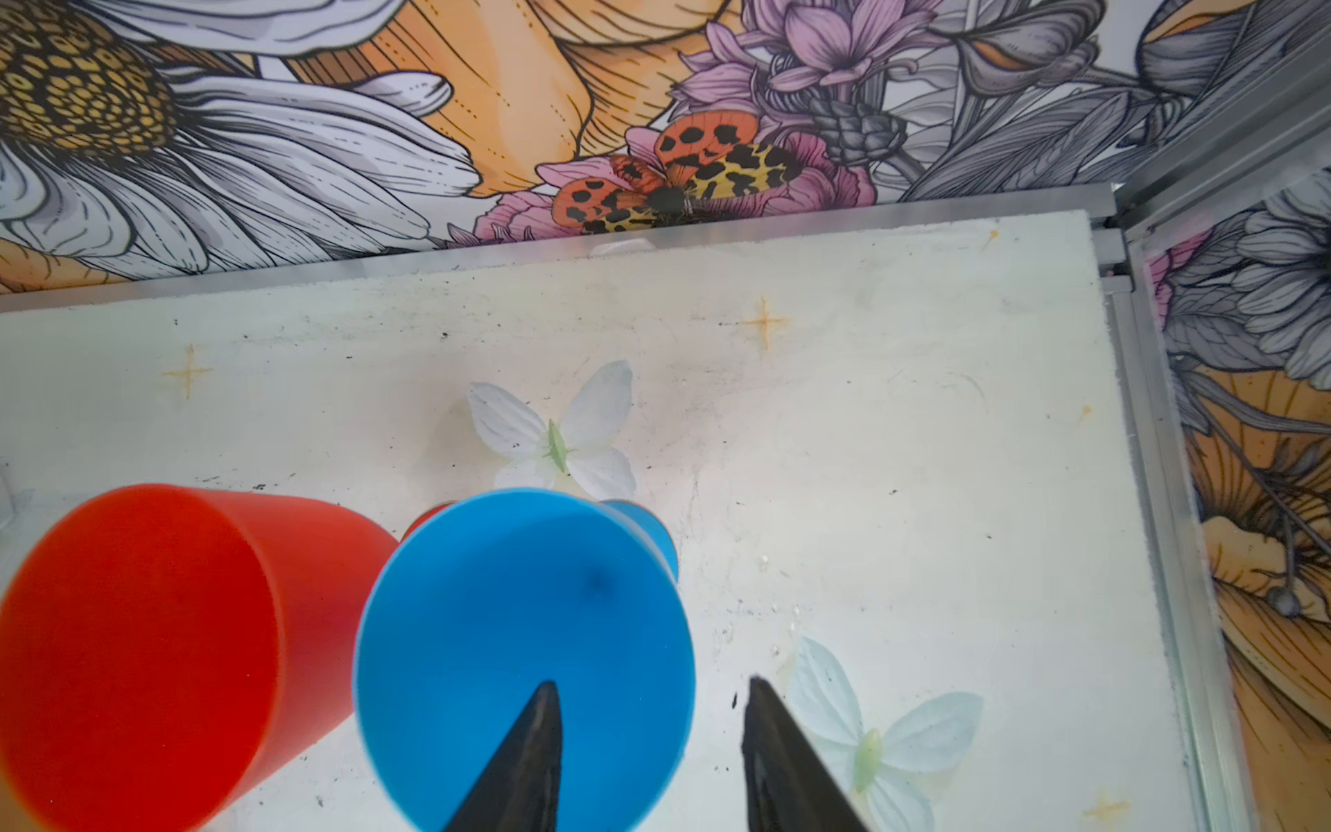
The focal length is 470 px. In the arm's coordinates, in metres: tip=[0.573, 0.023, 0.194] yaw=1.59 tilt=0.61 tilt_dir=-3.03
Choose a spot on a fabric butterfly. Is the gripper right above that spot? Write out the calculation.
Fabric butterfly: at (709, 163)
Spot straight below the gripper: (674, 575)
Error right in the image: about 0.020 m
Error up in the image: about 0.216 m
Image right, in the arm's axes = (cos(yaw), sin(yaw)) = (cos(1.59), sin(1.59)) = (-0.019, 1.000)
Image up, in the arm's axes = (-sin(yaw), cos(yaw)) = (-1.000, -0.019)
Move = error right * image right + error up * image up = 0.020 * (-0.019, 1.000) + 0.216 * (-1.000, -0.019) = (-0.216, 0.016) m
New position = tip + move = (0.573, 0.023) + (-0.216, 0.016) = (0.357, 0.039) m
Length of the move = sqrt((-0.216)^2 + 0.016^2) = 0.217 m
Lined up (within 0.02 m)? 0.217 >= 0.02, so no
